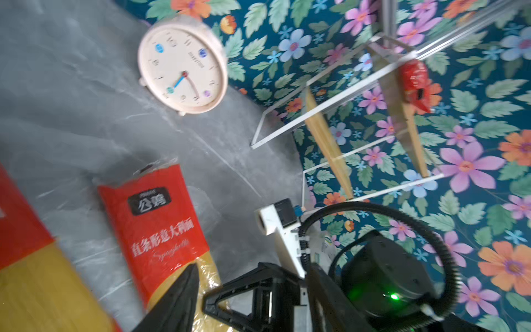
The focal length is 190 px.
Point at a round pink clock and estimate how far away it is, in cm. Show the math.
Position in the image: (184, 65)
Opposite edges: (157, 98), (213, 32)
Size in pixels = sqrt((213 - 157)**2 + (98 - 32)**2) = 87 px
Real size ~ 13.1 cm
Distance from the camera = focal length * real size / size in pixels = 190 * 13.1 / 87 = 28.6 cm
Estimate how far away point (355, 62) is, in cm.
62.2
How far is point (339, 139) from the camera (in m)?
0.76
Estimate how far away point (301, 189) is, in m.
0.68
